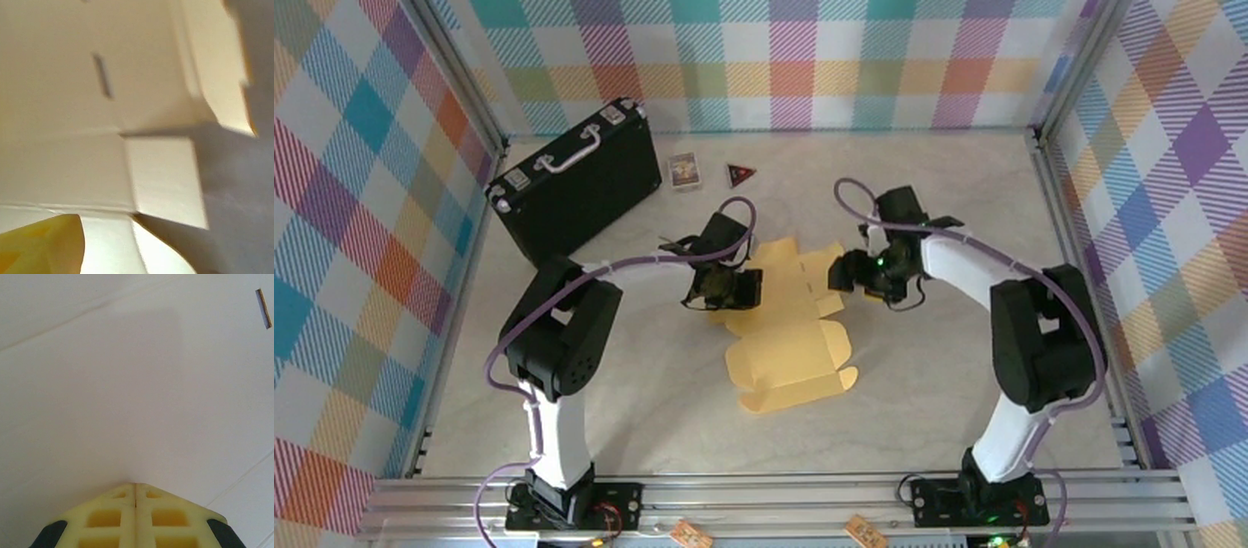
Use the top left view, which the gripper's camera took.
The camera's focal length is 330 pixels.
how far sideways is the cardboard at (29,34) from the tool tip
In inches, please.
left by 3.2 in
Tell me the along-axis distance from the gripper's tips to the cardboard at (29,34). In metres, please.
0.097 m
